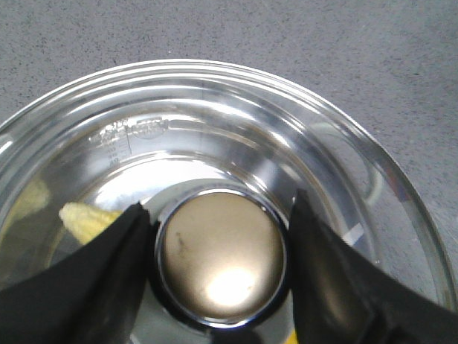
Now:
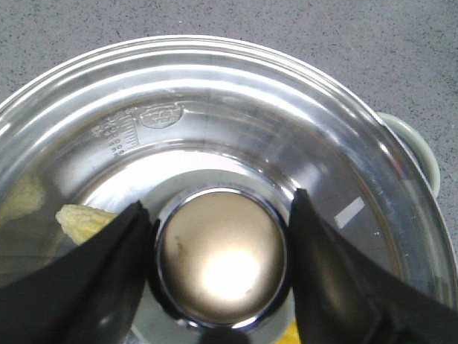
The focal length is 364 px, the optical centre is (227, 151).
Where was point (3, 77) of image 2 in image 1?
[12, 99]
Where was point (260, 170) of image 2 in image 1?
[235, 174]
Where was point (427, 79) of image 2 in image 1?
[387, 100]
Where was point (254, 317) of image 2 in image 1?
moved
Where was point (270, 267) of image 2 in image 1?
moved
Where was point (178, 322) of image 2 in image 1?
moved
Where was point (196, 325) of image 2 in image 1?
moved
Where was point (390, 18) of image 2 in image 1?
[355, 48]
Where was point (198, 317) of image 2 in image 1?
moved
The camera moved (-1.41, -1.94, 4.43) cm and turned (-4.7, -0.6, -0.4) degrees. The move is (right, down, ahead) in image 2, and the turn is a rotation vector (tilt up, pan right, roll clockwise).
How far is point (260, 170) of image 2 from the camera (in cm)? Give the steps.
Match in image 1: (235, 174)
Lens distortion: small
Corrected for the turn = (235, 174) rotated by (4.7, 0.6, 0.4) degrees = (239, 144)
Disparity in y = 144 - 170 = -26 px
Pixels from centre = 144 - 151 = -7 px
Depth = (focal length * move down - pixels from centre * move ahead) / disparity = (364 * (-1.94) - (-7) * 4.43) / (-26) = (-706.16 - (-31.01)) / (-26) = -675.15 / (-26) = 26.0 cm
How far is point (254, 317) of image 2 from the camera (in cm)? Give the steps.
Match in image 1: it moved, so can't triangulate
Depth ~ 9.9 cm
